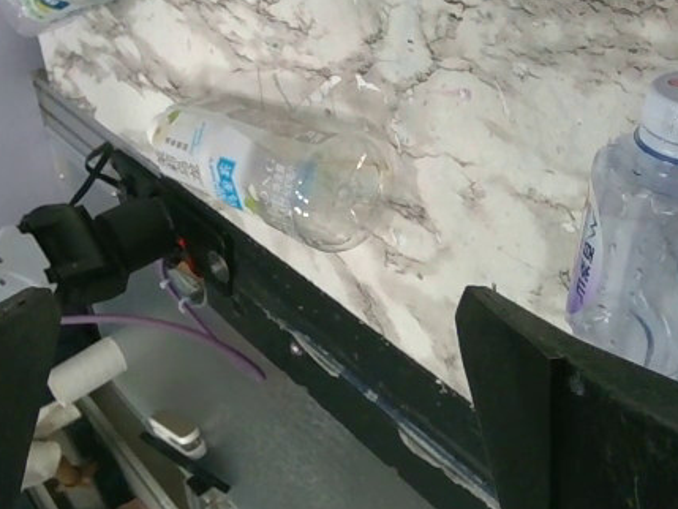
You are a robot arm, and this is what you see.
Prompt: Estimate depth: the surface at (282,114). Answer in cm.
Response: The surface at (282,114) sits about 44.0 centimeters away.

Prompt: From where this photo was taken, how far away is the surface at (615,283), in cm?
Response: The surface at (615,283) sits about 24.2 centimeters away.

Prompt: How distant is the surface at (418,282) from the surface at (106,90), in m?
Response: That's roughly 0.389 meters.

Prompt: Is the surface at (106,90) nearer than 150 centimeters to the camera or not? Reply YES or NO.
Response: YES.

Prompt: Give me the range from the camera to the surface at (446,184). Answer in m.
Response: About 0.359 meters from the camera.

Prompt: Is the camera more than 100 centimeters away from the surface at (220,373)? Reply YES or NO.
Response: NO.

